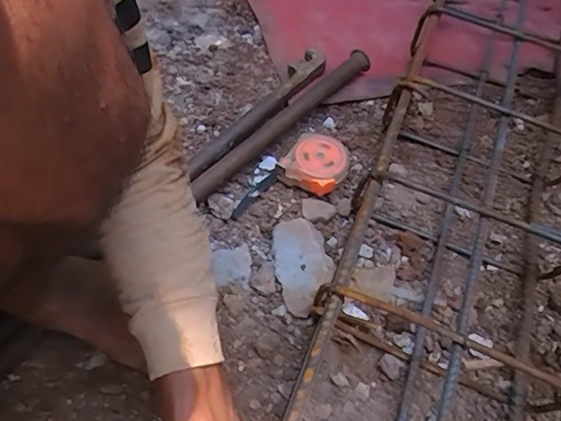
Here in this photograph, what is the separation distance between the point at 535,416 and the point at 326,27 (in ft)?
2.230

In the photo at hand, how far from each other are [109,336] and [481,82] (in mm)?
652

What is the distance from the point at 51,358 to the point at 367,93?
1.802ft

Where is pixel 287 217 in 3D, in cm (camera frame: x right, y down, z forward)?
(0.9, 0.9, 61.1)

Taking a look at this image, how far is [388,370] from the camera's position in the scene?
0.505 m

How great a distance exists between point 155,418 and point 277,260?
0.213 meters

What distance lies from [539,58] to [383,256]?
0.444 metres

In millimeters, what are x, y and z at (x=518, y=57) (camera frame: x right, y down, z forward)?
(387, -249, 791)

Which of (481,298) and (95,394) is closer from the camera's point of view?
(95,394)

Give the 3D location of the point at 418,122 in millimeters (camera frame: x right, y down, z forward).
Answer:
(200, -128, 708)

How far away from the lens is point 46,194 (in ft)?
0.500

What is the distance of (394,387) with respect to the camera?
50.7cm

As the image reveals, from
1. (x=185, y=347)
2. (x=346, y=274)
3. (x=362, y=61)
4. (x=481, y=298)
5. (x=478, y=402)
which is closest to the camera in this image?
(x=185, y=347)

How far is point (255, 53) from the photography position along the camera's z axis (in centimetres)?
82.6

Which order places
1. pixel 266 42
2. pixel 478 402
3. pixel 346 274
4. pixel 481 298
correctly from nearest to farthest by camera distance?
pixel 346 274
pixel 478 402
pixel 481 298
pixel 266 42

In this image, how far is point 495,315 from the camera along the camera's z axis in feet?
1.852

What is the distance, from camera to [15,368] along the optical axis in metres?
0.506

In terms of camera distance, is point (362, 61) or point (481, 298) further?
point (362, 61)

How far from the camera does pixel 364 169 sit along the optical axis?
658 mm

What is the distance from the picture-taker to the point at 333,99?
0.735 m

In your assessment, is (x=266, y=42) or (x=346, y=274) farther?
(x=266, y=42)

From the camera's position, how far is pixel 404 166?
66.8 cm

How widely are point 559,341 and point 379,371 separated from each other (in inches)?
8.19
